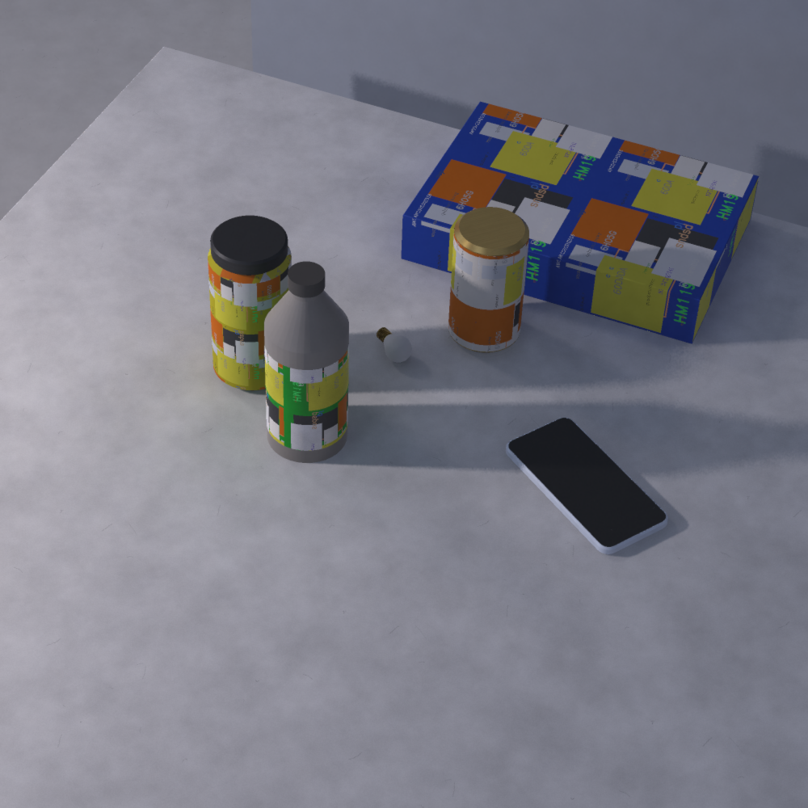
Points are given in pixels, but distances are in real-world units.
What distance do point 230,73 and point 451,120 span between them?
1.101 ft

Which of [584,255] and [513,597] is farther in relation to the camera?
[584,255]

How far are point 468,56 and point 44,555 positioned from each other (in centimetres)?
91.2

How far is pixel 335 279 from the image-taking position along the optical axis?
1.854 metres

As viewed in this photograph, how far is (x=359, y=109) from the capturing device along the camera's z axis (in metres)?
2.049

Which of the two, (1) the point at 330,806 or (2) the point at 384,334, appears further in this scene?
(2) the point at 384,334

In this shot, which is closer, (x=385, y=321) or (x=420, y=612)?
(x=420, y=612)

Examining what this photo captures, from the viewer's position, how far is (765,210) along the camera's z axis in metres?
2.222

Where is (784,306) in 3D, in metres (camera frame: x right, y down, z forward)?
(0.356, -0.091, 1.845)

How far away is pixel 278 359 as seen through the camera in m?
1.608

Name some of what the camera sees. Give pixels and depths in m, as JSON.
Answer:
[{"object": "bottle", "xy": [306, 369], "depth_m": 1.605}, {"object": "phone", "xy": [587, 486], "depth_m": 1.660}]

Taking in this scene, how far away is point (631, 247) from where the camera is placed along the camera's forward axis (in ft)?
5.957

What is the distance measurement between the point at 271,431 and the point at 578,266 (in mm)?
332

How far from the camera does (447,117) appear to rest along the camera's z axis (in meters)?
2.322

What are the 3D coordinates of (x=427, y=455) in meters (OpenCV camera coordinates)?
(0.020, 0.044, 1.692)

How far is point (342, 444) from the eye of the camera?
1.693 meters

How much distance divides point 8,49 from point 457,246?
1.918m

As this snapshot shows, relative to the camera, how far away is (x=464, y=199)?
185.9 centimetres
